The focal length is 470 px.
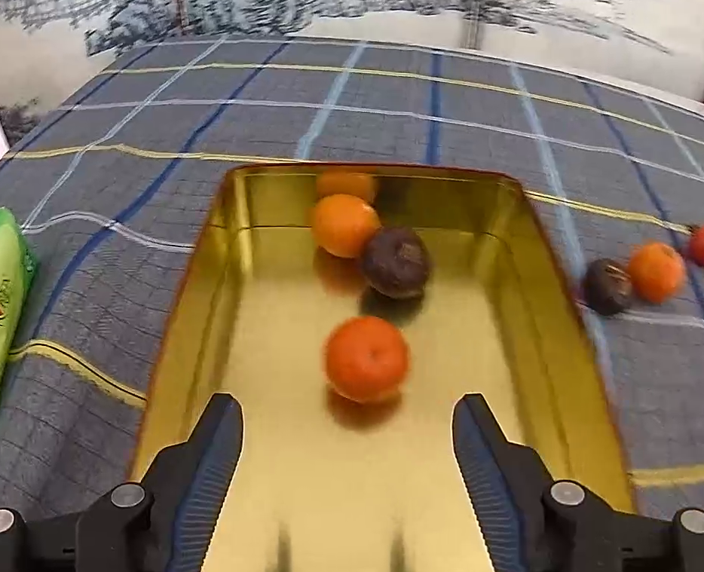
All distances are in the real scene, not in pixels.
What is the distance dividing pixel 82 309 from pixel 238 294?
0.292 ft

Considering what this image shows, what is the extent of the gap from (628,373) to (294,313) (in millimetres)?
190

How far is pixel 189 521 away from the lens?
0.241 ft

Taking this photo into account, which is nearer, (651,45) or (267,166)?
(267,166)

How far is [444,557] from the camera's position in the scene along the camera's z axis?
0.164m

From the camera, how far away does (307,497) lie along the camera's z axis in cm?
18.1

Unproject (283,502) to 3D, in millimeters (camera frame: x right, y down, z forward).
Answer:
(-29, 91, 179)

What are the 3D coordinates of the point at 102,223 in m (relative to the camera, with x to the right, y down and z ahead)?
(-0.169, -0.042, 0.281)

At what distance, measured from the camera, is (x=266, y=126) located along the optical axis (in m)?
0.397

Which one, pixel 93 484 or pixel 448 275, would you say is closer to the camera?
pixel 93 484

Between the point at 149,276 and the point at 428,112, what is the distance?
0.997 ft

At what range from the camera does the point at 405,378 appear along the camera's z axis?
22.4 cm

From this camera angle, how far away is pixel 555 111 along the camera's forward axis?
17.83 inches

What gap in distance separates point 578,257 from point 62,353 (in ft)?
1.033

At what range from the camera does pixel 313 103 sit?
43.4 cm

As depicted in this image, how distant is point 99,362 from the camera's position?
0.206 m

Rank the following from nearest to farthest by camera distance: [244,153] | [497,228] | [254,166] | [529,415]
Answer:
[529,415] → [254,166] → [497,228] → [244,153]

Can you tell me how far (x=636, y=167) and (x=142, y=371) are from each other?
1.476 ft

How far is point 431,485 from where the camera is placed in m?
0.186

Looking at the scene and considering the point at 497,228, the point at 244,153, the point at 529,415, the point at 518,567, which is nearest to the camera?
the point at 518,567

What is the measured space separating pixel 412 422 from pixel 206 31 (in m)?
0.747

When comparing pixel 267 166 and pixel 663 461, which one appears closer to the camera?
pixel 663 461

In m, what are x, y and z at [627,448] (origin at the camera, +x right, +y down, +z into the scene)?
(0.138, 0.081, 0.193)
